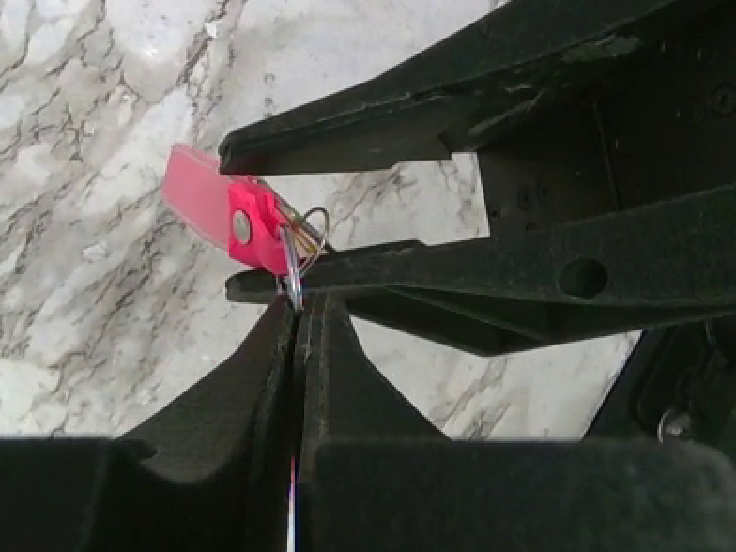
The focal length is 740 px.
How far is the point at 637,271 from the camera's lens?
0.14 metres

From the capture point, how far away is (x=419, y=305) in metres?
0.19

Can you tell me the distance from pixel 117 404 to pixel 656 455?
0.32 meters

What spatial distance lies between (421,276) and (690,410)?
37.9 cm

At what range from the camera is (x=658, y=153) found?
16.2 centimetres

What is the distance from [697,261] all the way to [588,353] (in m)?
0.33

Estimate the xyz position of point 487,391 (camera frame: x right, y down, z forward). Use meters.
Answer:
(0.065, 0.063, 0.415)

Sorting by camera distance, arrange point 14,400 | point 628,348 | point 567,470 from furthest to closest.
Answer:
1. point 628,348
2. point 14,400
3. point 567,470

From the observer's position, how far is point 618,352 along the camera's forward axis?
18.19 inches

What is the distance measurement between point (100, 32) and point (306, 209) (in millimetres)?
128

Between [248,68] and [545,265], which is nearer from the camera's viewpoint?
[545,265]

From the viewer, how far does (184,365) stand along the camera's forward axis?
0.34m

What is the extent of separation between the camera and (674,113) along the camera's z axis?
15.7 cm

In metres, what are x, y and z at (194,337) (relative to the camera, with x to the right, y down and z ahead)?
(-0.080, 0.028, 0.341)

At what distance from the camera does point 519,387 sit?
0.42 meters

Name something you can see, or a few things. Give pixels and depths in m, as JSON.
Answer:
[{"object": "flat pink key", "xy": [211, 196], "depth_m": 0.182}]

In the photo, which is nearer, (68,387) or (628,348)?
(68,387)

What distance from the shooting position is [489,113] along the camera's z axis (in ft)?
0.59
